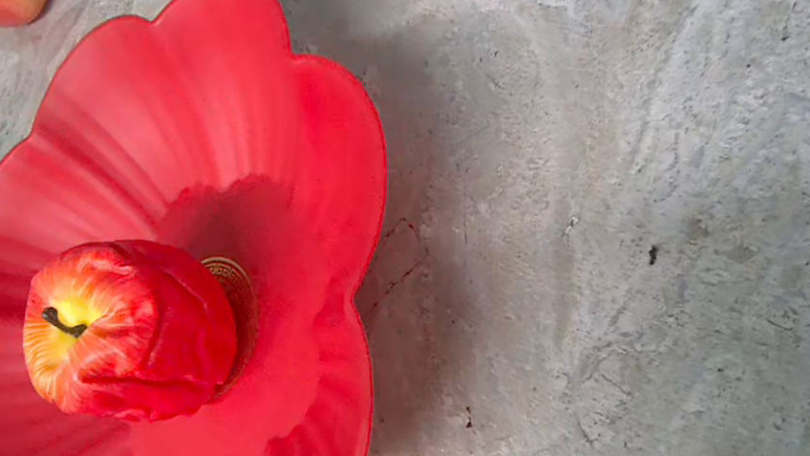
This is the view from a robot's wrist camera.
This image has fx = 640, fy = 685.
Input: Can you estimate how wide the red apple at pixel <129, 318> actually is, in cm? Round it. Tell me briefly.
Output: Approximately 8 cm.
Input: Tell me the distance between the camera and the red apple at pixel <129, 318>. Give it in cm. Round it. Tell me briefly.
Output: Approximately 22 cm.
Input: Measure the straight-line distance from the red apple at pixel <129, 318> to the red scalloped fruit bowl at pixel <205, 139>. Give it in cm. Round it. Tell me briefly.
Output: Around 10 cm.
